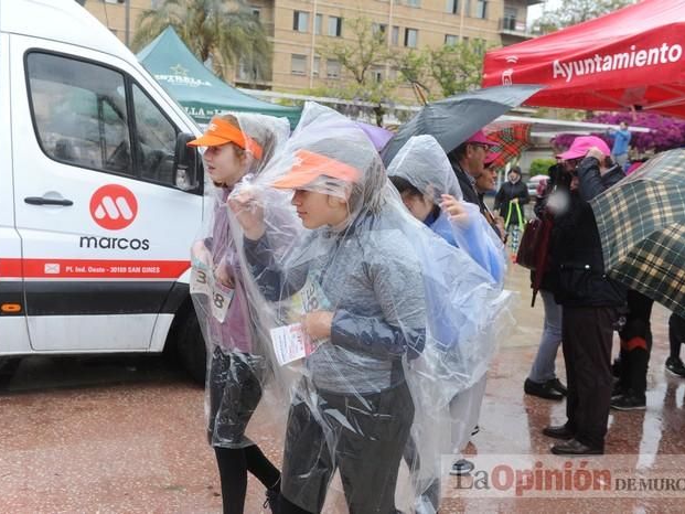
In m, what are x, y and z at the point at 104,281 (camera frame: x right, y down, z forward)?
(-1.46, 0.15, 4.07)

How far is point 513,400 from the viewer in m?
4.76

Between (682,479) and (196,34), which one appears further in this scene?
(196,34)

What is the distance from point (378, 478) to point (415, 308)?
1.79 feet

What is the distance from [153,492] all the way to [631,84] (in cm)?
329

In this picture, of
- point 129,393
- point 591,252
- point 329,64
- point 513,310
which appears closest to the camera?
point 513,310

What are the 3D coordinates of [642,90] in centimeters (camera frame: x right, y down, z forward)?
(228, -126, 502)

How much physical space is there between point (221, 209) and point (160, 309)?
190cm

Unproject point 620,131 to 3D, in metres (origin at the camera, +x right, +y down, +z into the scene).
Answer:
(2.18, -0.98, 5.18)

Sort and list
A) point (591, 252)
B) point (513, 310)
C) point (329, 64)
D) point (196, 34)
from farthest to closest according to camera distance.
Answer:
point (329, 64), point (196, 34), point (591, 252), point (513, 310)

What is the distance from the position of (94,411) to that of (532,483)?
2.60m

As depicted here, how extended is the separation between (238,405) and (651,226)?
5.19 ft

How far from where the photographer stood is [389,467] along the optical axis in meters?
2.04

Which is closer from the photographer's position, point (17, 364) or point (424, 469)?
point (424, 469)

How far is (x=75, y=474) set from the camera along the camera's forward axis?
3273 mm

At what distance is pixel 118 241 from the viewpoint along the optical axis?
13.3ft

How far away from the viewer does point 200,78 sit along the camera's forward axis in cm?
985

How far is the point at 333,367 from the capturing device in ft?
6.55

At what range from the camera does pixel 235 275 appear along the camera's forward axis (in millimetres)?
2442

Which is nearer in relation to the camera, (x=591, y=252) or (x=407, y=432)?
(x=407, y=432)

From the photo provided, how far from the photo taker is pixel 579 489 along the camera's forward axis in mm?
3466

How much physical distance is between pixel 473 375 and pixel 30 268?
2790mm

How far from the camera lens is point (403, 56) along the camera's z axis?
35747 mm
